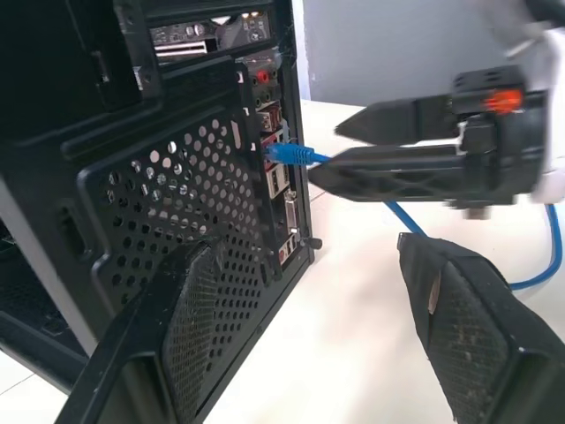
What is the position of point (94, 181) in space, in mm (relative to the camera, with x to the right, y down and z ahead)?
(-67, -11, 122)

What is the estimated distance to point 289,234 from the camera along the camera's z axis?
0.906 feet

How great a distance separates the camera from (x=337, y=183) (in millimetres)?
192

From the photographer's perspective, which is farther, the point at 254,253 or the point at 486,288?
the point at 254,253

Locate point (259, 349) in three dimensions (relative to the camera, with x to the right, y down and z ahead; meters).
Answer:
(-0.017, 0.097, 0.247)

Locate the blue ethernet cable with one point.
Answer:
(300, 156)

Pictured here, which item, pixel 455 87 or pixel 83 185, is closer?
pixel 83 185

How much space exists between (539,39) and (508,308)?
0.120 metres

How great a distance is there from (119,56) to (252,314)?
0.574 feet

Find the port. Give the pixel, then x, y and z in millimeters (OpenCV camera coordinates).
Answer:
(267, 141), at (-9, -46, 225)

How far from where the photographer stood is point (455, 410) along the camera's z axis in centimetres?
7.1

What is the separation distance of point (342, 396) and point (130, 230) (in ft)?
0.520

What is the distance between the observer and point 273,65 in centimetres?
21.4

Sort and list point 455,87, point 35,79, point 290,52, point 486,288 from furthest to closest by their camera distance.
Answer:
point 290,52 → point 455,87 → point 35,79 → point 486,288

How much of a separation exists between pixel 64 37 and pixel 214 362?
0.176 metres

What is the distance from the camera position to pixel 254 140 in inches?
8.22

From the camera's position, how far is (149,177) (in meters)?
0.144

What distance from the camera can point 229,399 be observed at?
217mm

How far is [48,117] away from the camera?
107 millimetres
